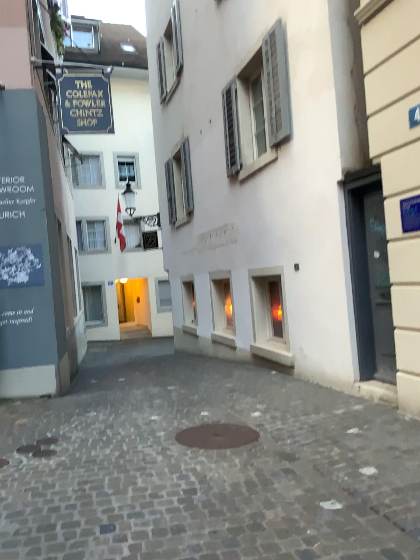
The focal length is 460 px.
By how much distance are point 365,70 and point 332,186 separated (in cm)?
114

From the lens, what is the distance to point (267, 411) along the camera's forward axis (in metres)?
4.44

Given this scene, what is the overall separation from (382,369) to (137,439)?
2472 millimetres

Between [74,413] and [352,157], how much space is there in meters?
3.72

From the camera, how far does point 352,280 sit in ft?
15.6

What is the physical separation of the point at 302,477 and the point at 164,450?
1066 millimetres

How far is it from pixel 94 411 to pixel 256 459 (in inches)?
82.0

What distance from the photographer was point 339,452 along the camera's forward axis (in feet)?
10.5

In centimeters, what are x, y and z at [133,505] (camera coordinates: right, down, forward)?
(-42, 129, 259)

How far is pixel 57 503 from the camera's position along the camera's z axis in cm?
263

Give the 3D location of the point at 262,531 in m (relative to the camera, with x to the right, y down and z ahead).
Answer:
(0.26, 1.28, 2.30)

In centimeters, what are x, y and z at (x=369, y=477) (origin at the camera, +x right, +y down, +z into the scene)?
(98, 124, 282)

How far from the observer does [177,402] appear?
497 centimetres

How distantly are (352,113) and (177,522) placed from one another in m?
3.78

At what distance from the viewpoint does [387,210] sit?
13.1ft

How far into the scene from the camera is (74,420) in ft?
14.3

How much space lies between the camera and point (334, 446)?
3.34 meters

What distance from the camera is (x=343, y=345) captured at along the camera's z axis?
4.83m
